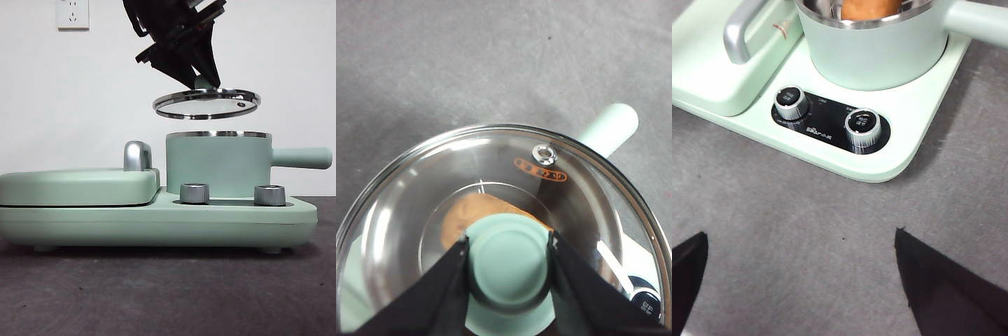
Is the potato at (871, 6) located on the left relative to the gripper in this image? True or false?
false
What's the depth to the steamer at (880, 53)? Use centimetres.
29.6cm
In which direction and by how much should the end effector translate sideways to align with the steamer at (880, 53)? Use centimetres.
7.3cm to the right
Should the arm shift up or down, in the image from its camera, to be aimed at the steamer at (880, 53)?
up
